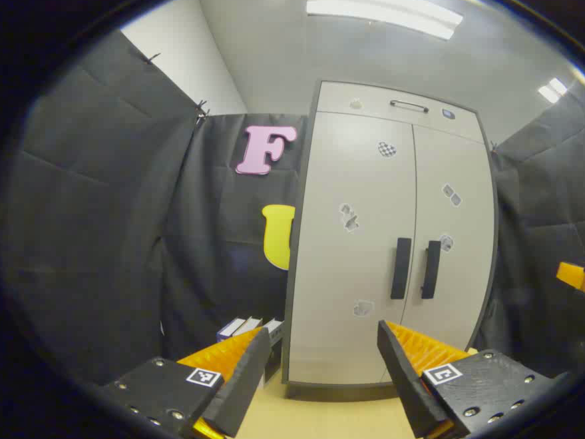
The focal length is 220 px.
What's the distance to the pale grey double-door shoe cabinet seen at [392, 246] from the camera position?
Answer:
About 44.2 cm
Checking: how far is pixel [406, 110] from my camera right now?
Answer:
About 48.3 cm
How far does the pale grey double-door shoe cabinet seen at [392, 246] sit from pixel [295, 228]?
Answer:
About 22.6 cm
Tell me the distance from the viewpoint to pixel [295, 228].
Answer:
About 48.1 cm
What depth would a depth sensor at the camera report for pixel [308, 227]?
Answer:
About 47.6 cm
